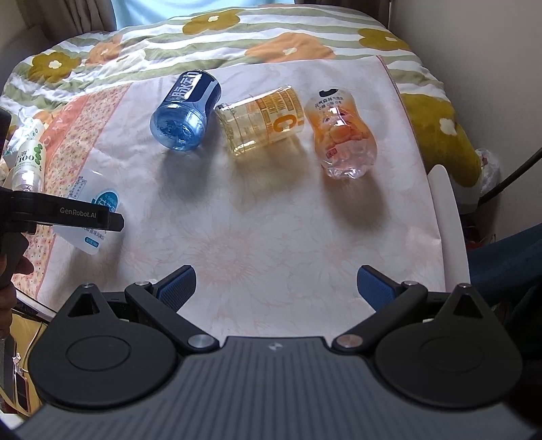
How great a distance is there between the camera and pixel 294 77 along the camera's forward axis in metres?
0.335

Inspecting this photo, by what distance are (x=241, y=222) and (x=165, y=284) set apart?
0.450ft

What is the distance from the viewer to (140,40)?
2.682ft

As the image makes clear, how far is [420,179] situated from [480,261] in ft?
0.859

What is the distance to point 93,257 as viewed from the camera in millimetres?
220

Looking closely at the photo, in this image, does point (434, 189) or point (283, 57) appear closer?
point (434, 189)

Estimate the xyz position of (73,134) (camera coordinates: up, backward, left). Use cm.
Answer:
(13.1, -32.2, 34.9)

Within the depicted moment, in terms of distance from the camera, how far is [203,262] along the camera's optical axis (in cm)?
21.7

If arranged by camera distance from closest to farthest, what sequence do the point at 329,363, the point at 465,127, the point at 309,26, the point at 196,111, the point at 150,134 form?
the point at 329,363, the point at 196,111, the point at 150,134, the point at 465,127, the point at 309,26

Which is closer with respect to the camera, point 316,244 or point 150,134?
point 316,244

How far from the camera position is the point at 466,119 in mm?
641

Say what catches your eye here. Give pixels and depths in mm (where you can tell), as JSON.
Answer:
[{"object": "wall", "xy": [481, 51]}, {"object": "flowered quilt", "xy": [237, 44], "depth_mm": 732}, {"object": "black cable", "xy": [512, 176]}]

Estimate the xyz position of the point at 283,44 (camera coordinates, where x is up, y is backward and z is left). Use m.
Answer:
(0.547, -0.710, -0.030)

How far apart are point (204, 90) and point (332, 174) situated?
0.170 metres

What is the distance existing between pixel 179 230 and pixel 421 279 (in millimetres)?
229

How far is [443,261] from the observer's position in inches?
7.52

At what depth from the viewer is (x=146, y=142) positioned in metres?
0.290

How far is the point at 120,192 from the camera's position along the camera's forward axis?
257mm
